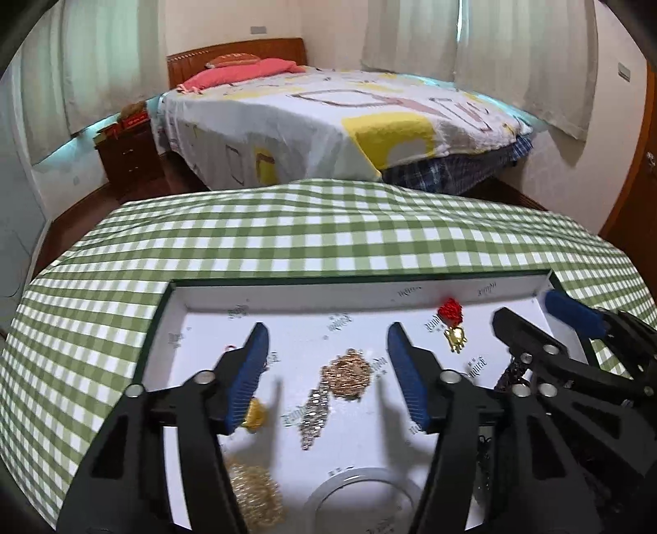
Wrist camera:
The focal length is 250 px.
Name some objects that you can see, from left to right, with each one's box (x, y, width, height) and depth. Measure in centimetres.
brown wooden nightstand: [96, 120, 67, 80]; 128.5 cm
white box: [134, 271, 461, 262]; 17.9 cm
bed: [158, 39, 374, 156]; 37.7 cm
red pillow: [177, 58, 129, 34]; 125.6 cm
red pillow: [205, 53, 56, 16]; 135.0 cm
gold trinket: [242, 397, 24, 36]; 12.8 cm
silver bangle: [302, 468, 120, 66]; 10.0 cm
red and gold pendant: [437, 298, 30, 56]; 17.5 cm
gold trinket: [444, 326, 23, 28]; 16.7 cm

